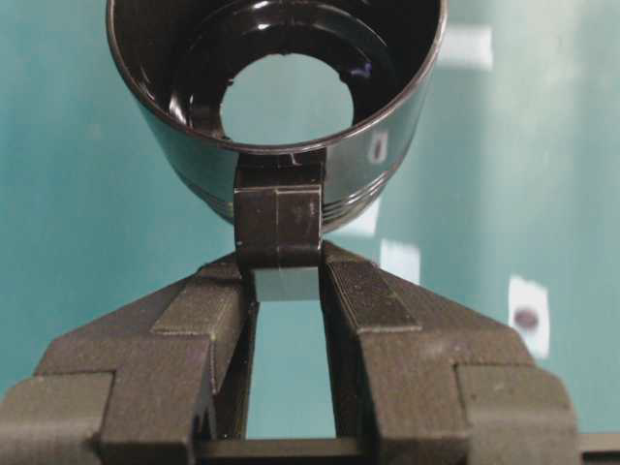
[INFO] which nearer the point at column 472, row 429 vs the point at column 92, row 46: point at column 472, row 429
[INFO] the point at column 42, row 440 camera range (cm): 6.8
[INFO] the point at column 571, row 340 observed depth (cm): 26.7
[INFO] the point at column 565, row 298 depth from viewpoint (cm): 27.1
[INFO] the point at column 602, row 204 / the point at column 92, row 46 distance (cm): 25.8
